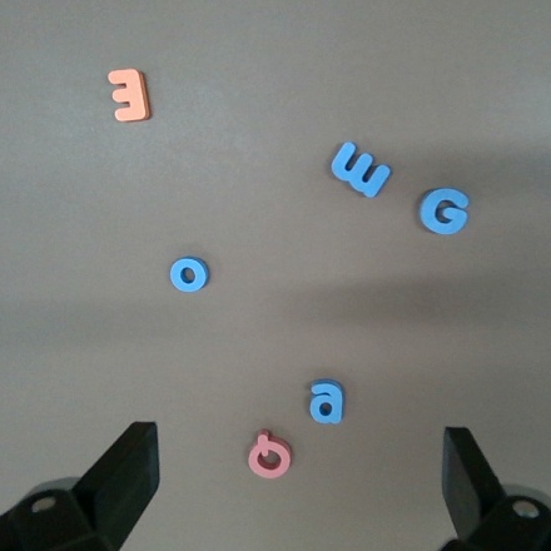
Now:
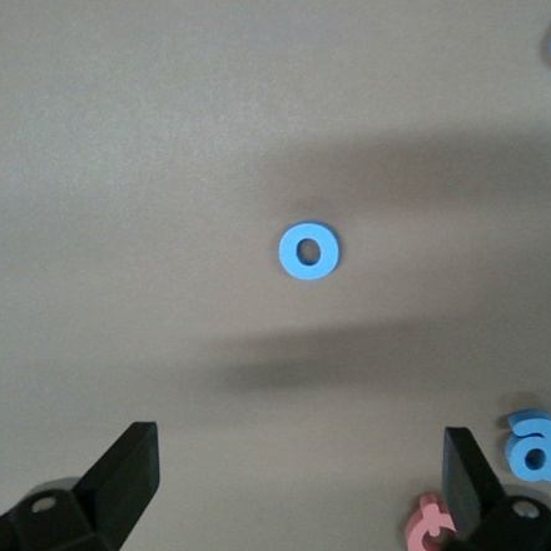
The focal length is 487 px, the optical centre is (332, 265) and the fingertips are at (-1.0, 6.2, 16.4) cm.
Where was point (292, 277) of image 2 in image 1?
[176, 289]
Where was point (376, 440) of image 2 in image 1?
[230, 393]
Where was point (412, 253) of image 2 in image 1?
[251, 281]
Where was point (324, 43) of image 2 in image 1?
[202, 154]
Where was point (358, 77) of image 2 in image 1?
[221, 175]
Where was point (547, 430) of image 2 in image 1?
[333, 391]
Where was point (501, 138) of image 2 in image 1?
[304, 217]
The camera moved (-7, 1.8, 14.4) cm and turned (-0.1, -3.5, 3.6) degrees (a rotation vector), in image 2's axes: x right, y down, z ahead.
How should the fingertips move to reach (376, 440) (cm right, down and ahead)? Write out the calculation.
In image 1: (230, 393)
Lens distortion: small
With the camera's turn undone = (230, 393) rotated by (0.1, 3.5, -3.6) degrees = (269, 396)
Parallax in x = 269 - 376 = -107 px
Pixels from centre = 269 - 332 = -63 px
Depth = (focal length * move right - pixels from centre * move ahead) / parallax = (487 * (-7) - (-63) * 14.4) / (-107) = (-3409 - (-907.2)) / (-107) = -2501.8 / (-107) = 23.4 cm
Right of the camera = (x - centre x) * depth / focal length = (376 - 332) * 23.4 / 487 = 2.1 cm
Down from the camera = (y - centre y) * depth / focal length = (440 - 265) * 23.4 / 487 = 8.4 cm
From the fingertips = (right, down, depth) - fingertips = (2.1, 8.4, 23.4) - (-1.0, 6.2, 16.4) = (3.1, 2.2, 7.0) cm
Between the fingers? no
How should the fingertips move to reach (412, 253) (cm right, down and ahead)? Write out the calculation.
In image 1: (251, 281)
Lens distortion: small
With the camera's turn undone = (251, 281) rotated by (0.1, 3.5, -3.6) degrees = (282, 284)
Parallax in x = 282 - 412 = -130 px
Pixels from centre = 282 - 332 = -50 px
Depth = (focal length * move right - pixels from centre * move ahead) / parallax = (487 * (-7) - (-50) * 14.4) / (-130) = (-3409 - (-720)) / (-130) = -2689 / (-130) = 20.7 cm
Right of the camera = (x - centre x) * depth / focal length = (412 - 332) * 20.7 / 487 = 3.4 cm
Down from the camera = (y - centre y) * depth / focal length = (253 - 265) * 20.7 / 487 = -0.5 cm
From the fingertips = (right, down, depth) - fingertips = (3.4, -0.5, 20.7) - (-1.0, 6.2, 16.4) = (4.4, -6.7, 4.3) cm
Between the fingers? no
